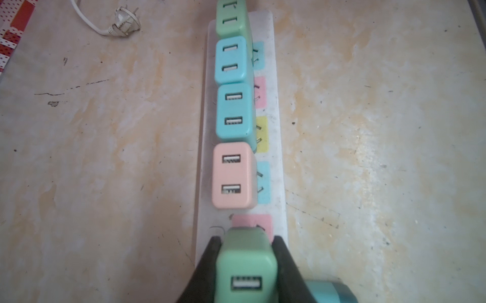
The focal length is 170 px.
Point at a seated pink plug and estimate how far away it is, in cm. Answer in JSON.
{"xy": [234, 175], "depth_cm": 10.8}
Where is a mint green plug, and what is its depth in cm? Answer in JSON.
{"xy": [245, 262], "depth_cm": 7.0}
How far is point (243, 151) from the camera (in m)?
0.11
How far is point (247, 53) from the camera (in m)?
0.14
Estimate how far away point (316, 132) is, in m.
0.18
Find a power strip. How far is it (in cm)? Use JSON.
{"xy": [273, 78], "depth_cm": 17.5}
